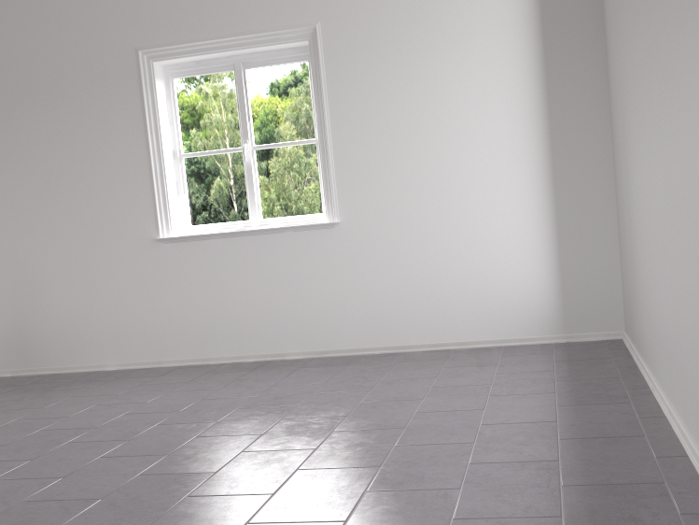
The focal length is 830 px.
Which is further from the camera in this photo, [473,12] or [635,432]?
[473,12]

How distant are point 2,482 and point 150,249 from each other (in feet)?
8.48

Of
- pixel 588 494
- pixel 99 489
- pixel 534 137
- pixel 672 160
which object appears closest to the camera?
pixel 588 494

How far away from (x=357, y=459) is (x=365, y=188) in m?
2.53

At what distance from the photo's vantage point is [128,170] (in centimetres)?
557

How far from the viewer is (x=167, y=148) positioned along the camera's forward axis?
560 centimetres

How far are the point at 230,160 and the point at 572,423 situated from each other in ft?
10.7

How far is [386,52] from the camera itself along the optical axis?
512 centimetres

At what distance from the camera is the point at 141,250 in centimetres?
559

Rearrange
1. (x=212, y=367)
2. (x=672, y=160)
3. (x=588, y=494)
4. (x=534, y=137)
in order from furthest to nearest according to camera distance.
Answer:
(x=212, y=367) → (x=534, y=137) → (x=672, y=160) → (x=588, y=494)

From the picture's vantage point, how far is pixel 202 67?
5.59 metres

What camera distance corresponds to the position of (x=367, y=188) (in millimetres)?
5205

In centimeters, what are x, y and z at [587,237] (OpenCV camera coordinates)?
(143, -15, 491)

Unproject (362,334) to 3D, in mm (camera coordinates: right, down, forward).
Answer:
(84, 463, 5276)

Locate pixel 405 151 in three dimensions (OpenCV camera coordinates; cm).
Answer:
(35, -68, 513)

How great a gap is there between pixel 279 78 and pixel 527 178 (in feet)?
5.80

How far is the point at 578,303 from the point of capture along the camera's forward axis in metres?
4.95

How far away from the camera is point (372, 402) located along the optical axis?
3.87 meters

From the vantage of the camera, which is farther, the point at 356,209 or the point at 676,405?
the point at 356,209

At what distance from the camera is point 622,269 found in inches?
189

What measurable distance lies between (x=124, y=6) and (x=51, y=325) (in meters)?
2.19

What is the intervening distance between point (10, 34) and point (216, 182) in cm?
168

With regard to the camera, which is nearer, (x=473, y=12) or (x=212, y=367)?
(x=473, y=12)
